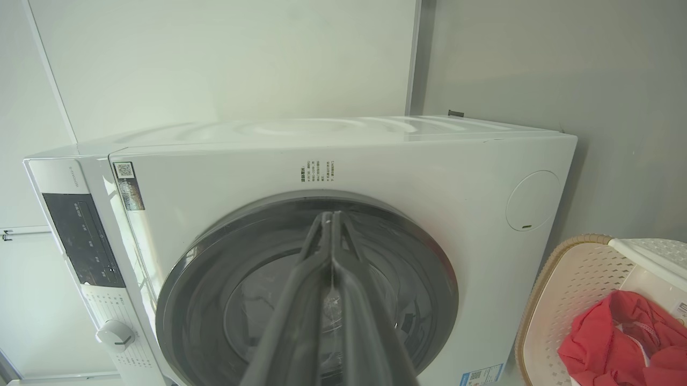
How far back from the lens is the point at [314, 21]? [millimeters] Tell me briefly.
About 804 millimeters from the camera.
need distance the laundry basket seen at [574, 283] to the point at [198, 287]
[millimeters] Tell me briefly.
About 537 millimeters.
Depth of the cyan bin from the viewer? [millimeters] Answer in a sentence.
No cyan bin in view, so I can't say.
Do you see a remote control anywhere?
No.
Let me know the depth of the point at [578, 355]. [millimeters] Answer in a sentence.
The depth is 367 millimeters.
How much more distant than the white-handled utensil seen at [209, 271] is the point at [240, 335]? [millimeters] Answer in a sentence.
I'd need a view that shows the white-handled utensil, and this one doesn't.
